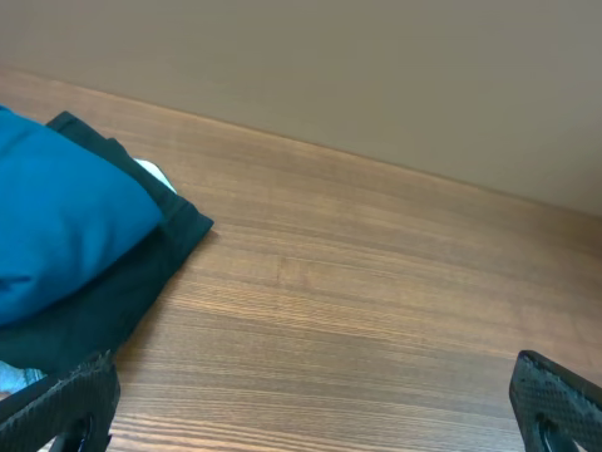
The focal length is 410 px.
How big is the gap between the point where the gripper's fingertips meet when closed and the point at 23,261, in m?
0.31

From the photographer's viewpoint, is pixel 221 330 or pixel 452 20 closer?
pixel 221 330

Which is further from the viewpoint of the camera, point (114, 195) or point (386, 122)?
point (386, 122)

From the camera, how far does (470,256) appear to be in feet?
2.18

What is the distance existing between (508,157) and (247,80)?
0.50 metres

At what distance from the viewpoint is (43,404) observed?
7.2 centimetres

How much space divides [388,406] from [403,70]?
0.49m

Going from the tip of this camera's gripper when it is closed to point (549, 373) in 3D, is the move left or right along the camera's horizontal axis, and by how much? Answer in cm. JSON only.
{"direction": "right", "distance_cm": 4.6}

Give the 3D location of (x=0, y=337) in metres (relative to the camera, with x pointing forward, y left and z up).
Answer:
(0.324, 0.233, -0.086)

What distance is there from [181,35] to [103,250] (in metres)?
0.39

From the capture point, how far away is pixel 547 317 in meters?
0.62

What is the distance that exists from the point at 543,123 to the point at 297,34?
1.494 feet

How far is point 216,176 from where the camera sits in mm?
626

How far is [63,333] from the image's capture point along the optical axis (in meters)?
0.34

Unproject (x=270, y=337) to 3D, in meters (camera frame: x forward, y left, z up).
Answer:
(0.471, 0.035, -0.128)

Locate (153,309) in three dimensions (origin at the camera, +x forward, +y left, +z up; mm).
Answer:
(456, 162, -92)

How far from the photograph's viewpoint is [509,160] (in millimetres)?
762

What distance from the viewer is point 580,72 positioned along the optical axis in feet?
2.04

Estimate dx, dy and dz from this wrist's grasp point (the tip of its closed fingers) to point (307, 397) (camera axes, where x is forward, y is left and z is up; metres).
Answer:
(0.339, -0.004, -0.149)

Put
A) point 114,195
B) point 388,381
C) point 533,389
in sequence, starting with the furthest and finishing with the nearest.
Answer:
point 388,381
point 114,195
point 533,389

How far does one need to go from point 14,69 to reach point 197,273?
1.579 ft

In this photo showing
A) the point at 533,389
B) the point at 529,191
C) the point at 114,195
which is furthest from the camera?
the point at 529,191

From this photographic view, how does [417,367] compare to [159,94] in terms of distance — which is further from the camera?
[159,94]

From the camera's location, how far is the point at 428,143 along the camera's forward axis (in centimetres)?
74.2

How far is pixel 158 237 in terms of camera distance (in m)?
0.46

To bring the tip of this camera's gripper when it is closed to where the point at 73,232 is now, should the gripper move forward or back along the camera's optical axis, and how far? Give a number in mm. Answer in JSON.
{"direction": "forward", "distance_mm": 265}

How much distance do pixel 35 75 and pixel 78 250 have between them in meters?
0.47
